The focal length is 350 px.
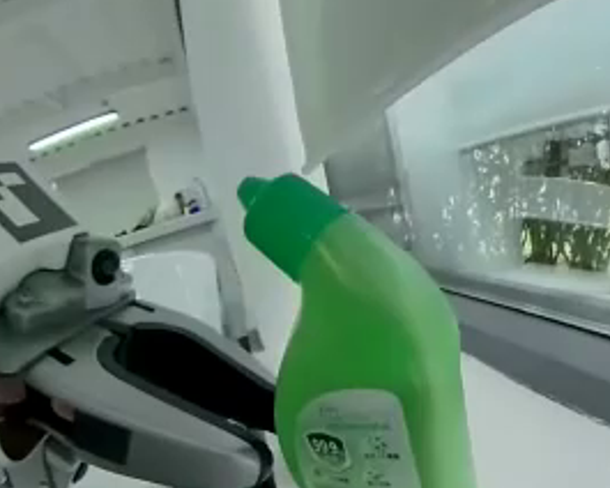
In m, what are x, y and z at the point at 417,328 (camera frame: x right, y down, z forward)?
(0.034, 0.025, 0.101)

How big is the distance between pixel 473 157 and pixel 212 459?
755 mm

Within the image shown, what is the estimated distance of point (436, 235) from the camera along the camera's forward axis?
0.886 m

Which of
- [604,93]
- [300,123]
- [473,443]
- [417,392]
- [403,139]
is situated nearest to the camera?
[417,392]

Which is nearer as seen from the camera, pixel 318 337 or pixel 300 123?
pixel 318 337

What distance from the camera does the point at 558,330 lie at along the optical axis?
309 mm

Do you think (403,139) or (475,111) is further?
(403,139)

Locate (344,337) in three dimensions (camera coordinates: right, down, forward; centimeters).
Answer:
(1.2, 3.0, 11.1)

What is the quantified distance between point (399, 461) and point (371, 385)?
0.108 feet

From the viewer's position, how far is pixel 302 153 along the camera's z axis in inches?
27.87

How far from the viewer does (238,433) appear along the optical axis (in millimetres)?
127

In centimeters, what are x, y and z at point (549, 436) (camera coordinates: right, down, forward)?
(20.4, 16.2, 21.8)

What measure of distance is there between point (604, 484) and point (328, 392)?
22.9cm

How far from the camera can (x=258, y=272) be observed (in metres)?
0.713

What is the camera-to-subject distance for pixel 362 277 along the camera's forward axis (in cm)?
10.8

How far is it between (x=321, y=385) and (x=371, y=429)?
24 mm

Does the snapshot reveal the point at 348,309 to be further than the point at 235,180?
No

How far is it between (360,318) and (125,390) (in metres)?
0.096

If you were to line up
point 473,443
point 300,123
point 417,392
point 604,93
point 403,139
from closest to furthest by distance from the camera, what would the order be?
point 417,392, point 473,443, point 604,93, point 300,123, point 403,139

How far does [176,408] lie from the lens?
12.9 cm

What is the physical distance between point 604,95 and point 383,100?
367mm

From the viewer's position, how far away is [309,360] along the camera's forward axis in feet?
0.391

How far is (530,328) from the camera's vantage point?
34.0cm
